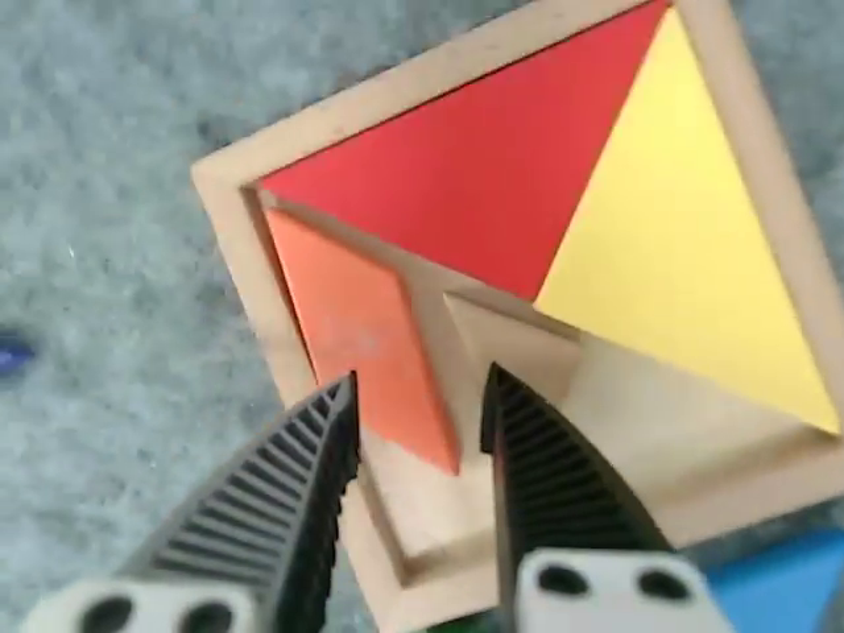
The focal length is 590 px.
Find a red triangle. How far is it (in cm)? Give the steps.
Pixel: (488, 173)
Edges: (459, 88), (544, 274)
Size in pixels = √((544 - 459)² + (274 - 88)²) = 205 px
Actual size ≈ 4.6 cm
Depth = focal length × actual size / size in pixels = 590 × 4.6 / 205 = 13.2 cm
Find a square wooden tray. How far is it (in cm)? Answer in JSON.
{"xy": [231, 218], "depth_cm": 14.6}
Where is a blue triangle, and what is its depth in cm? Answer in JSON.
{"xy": [778, 595], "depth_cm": 13.3}
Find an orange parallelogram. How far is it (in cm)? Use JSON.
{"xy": [363, 336], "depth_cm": 14.4}
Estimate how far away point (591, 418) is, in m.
0.14
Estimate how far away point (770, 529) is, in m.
0.14
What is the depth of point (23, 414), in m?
0.17
